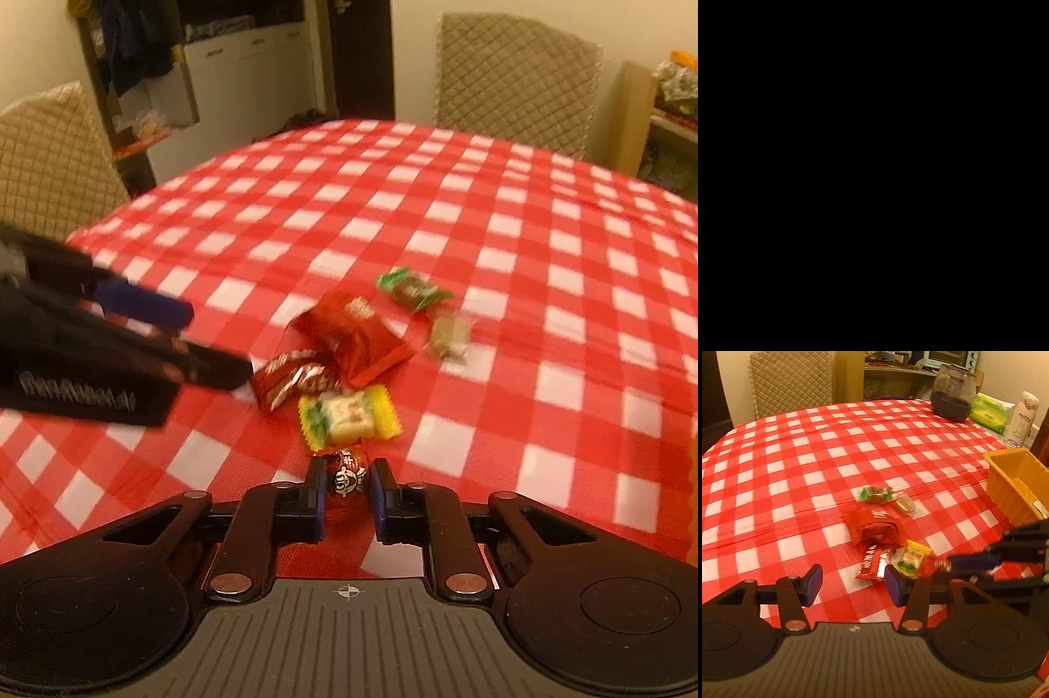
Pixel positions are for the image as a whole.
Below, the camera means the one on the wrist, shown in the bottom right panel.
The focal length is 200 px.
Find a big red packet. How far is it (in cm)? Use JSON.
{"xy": [873, 528], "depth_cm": 20.5}
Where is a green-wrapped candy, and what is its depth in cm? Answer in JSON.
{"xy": [877, 494], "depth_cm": 25.0}
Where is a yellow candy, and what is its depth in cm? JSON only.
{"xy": [912, 558], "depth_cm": 20.0}
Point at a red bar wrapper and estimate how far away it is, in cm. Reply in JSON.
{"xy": [873, 565], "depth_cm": 19.4}
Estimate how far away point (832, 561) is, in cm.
20.7
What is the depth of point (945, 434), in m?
0.40
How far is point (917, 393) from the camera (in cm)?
114.1
